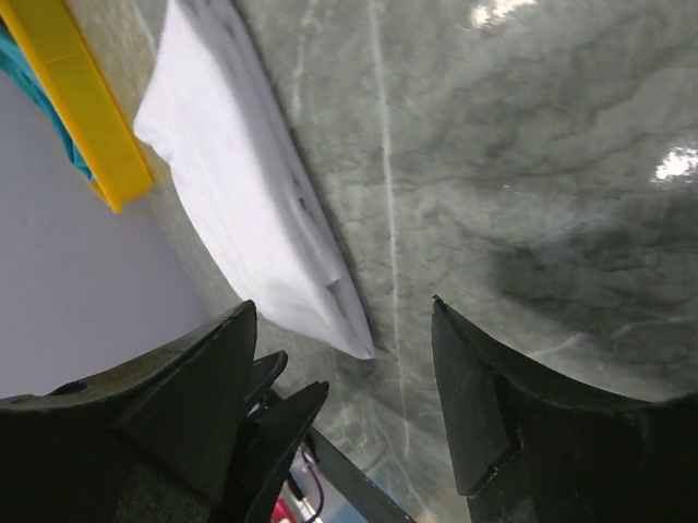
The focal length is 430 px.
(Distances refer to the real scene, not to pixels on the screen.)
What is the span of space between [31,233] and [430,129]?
79.4cm

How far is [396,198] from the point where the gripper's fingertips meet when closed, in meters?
0.051

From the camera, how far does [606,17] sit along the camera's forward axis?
0.085 meters

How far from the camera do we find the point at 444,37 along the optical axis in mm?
117

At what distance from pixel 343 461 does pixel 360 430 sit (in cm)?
14.3

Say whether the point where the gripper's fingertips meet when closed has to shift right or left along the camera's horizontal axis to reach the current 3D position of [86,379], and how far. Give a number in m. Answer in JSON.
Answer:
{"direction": "left", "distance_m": 0.047}

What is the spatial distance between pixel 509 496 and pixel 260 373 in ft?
0.665

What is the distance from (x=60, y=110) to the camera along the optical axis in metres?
0.492

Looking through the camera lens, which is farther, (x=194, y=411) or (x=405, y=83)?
(x=405, y=83)

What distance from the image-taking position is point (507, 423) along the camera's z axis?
0.073 metres

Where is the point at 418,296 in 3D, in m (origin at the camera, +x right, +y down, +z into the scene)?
(0.027, 0.017, 0.192)

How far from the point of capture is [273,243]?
23.8 centimetres

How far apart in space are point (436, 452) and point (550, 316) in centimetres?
16.2

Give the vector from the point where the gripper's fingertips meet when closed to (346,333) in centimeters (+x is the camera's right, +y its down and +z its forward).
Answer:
(-0.1, 2.3, 8.8)

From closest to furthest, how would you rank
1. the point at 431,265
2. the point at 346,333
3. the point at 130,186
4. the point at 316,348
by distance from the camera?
1. the point at 431,265
2. the point at 346,333
3. the point at 316,348
4. the point at 130,186

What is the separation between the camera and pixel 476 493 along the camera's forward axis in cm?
9.4

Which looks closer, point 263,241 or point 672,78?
point 672,78

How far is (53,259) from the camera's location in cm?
71.9

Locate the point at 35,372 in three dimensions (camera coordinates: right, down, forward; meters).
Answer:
(-0.549, 0.193, 0.722)

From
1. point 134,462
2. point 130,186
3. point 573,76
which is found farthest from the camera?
point 130,186

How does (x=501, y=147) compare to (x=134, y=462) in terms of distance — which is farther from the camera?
(x=501, y=147)

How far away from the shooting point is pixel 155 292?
31.86 inches

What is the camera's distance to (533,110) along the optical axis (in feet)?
0.349

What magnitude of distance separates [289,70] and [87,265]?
72.2cm

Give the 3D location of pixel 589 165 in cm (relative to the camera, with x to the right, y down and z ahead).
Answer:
(5.6, -2.3, 10.2)

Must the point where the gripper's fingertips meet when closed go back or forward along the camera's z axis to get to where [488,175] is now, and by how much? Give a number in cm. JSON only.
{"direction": "back", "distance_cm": 2.1}

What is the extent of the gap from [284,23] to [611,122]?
0.435 feet
